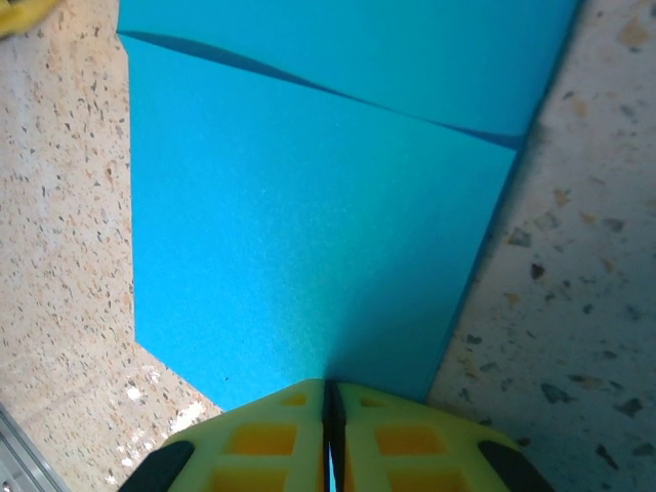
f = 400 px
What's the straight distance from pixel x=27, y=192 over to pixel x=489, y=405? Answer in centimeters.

~17 cm

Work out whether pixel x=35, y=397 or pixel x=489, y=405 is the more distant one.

pixel x=35, y=397

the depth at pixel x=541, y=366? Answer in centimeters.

~7 cm

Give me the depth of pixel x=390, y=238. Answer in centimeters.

~7 cm

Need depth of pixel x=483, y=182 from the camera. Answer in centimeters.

~6 cm

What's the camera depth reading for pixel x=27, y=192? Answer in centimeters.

~15 cm

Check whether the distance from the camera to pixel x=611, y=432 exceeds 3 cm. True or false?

true

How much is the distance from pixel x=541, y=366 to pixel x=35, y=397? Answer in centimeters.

~26 cm

